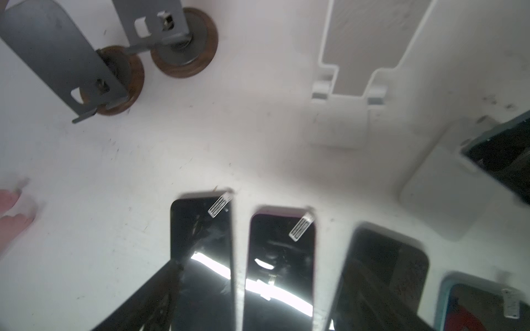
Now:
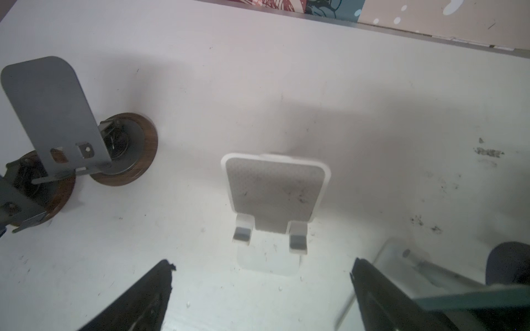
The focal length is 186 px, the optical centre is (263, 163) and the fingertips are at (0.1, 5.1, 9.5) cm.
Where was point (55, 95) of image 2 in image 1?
out of view
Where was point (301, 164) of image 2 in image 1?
out of view
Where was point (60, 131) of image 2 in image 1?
[143, 0]
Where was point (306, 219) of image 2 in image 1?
[394, 65]
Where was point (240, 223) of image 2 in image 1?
[317, 87]
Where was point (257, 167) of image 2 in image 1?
out of view
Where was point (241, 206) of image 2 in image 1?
[330, 53]
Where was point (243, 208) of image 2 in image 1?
[331, 56]
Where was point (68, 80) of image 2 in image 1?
out of view
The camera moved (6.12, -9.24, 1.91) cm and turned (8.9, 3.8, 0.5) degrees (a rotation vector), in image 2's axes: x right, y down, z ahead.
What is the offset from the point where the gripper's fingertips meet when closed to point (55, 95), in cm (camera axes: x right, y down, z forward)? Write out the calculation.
In image 1: out of view, so can't triangulate
Depth by eye ≈ 16.8 cm
Right of the camera ≈ -18.9 cm
Down from the camera ≈ -5.7 cm
From the fingertips = (right, down, depth) - fingertips = (-18.9, -5.7, 16.8) - (0.1, 5.1, 9.5) = (-19.0, -10.8, 7.3) cm
Between the fingers? no
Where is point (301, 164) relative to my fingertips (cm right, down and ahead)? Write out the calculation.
In image 1: out of view, so can't triangulate
Depth by eye ≈ 10.5 cm
Right of the camera = (x - centre x) × depth / focal length = (301 - 263) × 10.5 / 186 = 2.1 cm
Down from the camera = (y - centre y) × depth / focal length = (164 - 163) × 10.5 / 186 = 0.1 cm
From the fingertips = (right, down, depth) - fingertips = (2.1, 0.1, 10.5) - (0.1, 5.1, 9.5) = (2.0, -5.0, 1.0) cm
Between the fingers? no
